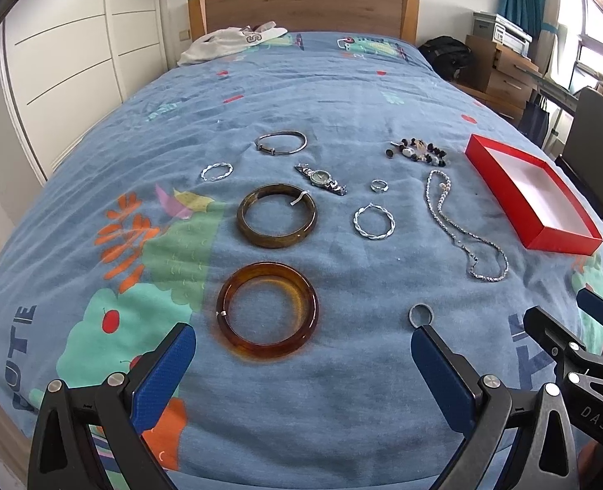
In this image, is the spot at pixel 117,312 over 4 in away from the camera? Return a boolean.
true
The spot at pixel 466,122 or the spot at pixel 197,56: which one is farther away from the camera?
I think the spot at pixel 197,56.
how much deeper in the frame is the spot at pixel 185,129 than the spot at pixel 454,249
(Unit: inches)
Just about 6.3 in.
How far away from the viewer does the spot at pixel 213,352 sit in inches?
Approximately 6.4 in.
